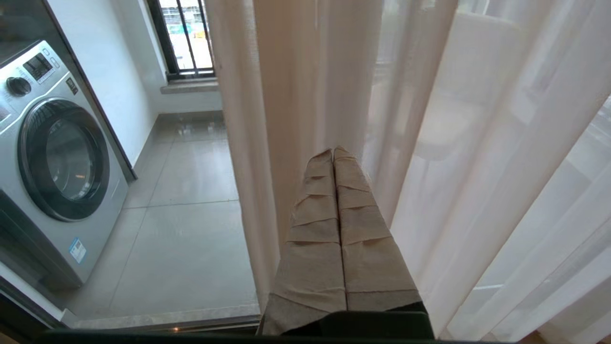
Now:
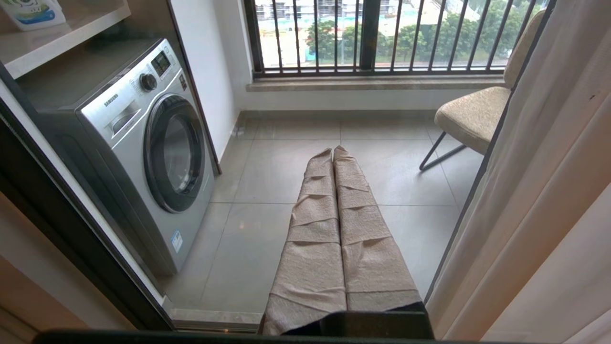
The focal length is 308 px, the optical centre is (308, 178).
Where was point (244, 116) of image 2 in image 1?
[163, 119]
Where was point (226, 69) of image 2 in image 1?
[137, 71]
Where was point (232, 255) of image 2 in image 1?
[144, 259]
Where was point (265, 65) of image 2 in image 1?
[179, 66]
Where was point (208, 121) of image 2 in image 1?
[114, 125]
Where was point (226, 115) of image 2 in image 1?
[140, 119]
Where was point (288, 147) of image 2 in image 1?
[208, 147]
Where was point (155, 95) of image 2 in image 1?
[31, 100]
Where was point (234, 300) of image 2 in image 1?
[144, 304]
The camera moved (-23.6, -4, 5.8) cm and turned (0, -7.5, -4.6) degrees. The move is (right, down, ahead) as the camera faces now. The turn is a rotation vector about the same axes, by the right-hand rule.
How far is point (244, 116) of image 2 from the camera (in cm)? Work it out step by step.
Match in image 1: (163, 119)
Lens distortion: small
Without the rotation = (163, 119) rotated by (0, 7.5, 4.6) degrees = (214, 113)
Parallax in x = 214 - 244 = -30 px
Pixels from centre = 214 - 308 = -94 px
Depth = (focal length * move right - pixels from centre * move ahead) / parallax = (308 * (-23.6) - (-94) * 5.8) / (-30) = (-7268.8 - (-545.2)) / (-30) = -6723.6 / (-30) = 224.1 cm
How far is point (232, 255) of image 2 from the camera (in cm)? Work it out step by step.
Match in image 1: (144, 259)
Lens distortion: small
Without the rotation = (144, 259) rotated by (0, 7.5, 4.6) degrees = (187, 243)
Parallax in x = 187 - 232 = -45 px
Pixels from centre = 187 - 308 = -121 px
Depth = (focal length * move right - pixels from centre * move ahead) / parallax = (308 * (-23.6) - (-121) * 5.8) / (-45) = (-7268.8 - (-701.8)) / (-45) = -6567 / (-45) = 145.9 cm
